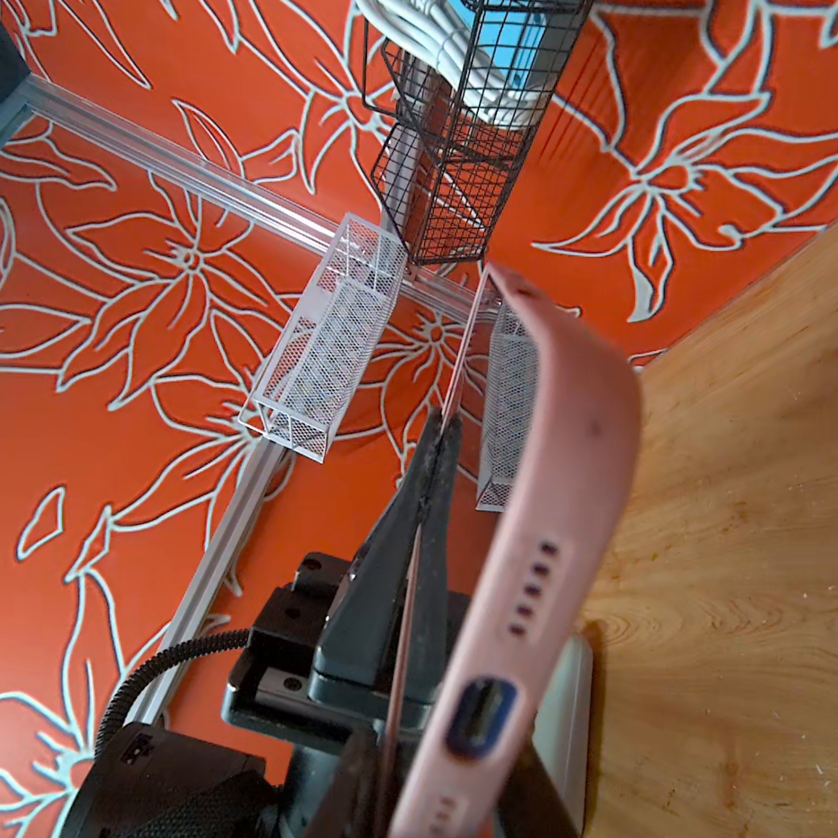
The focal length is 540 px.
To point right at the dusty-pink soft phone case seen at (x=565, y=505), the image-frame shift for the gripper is up.
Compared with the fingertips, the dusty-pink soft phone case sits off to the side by 0.012 m to the right.
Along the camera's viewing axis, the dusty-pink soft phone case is 0.052 m out.
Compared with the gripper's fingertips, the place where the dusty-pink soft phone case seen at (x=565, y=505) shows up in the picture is higher.
